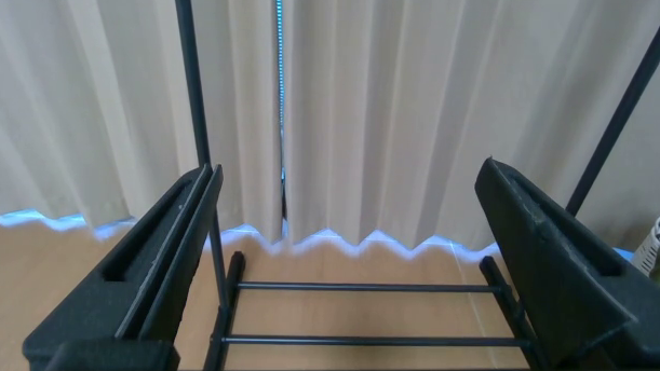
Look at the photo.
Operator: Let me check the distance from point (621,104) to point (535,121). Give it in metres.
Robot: 0.240 m.
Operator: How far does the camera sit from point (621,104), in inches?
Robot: 24.8 in.
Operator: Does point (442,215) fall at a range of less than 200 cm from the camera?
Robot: Yes.
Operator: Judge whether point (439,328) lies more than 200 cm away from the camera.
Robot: No.
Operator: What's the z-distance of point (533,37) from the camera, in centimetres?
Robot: 77.8 cm.
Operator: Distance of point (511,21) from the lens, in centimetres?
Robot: 77.1 cm.
